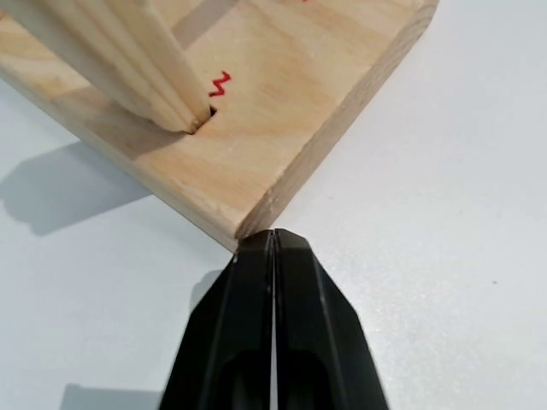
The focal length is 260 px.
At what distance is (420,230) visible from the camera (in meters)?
0.10

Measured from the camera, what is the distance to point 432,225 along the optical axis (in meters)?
0.10

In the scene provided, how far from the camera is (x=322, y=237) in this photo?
0.346 feet

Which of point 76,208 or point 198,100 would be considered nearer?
point 198,100

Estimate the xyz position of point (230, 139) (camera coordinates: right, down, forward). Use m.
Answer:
(-0.015, -0.028, 0.090)

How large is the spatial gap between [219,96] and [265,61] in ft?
0.08

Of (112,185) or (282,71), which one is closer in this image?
(282,71)

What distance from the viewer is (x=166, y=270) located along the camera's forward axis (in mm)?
106

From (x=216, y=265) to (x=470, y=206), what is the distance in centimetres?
10.7

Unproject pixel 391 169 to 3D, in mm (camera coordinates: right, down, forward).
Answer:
(52, -22, 114)

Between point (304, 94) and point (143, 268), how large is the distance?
0.09 m

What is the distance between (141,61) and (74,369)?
0.11 m

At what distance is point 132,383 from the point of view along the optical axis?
0.09 meters

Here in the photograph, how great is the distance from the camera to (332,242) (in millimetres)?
104

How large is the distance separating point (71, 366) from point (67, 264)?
0.133 ft

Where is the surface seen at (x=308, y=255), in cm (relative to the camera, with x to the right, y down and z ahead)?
(1.0, 1.0, 7.5)

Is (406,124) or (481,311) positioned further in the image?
(406,124)

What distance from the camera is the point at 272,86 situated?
0.321 ft

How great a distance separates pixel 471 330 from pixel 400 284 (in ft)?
0.09

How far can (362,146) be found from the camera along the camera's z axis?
4.67 inches

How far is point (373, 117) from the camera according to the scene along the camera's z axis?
124 millimetres
